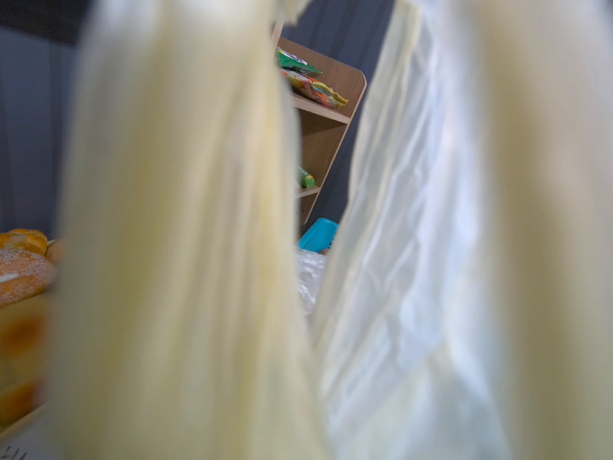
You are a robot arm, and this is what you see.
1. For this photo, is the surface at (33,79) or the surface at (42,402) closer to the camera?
The surface at (42,402) is closer to the camera.
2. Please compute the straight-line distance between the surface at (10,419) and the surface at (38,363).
Around 0.046 metres.
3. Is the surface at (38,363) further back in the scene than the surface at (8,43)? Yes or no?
no
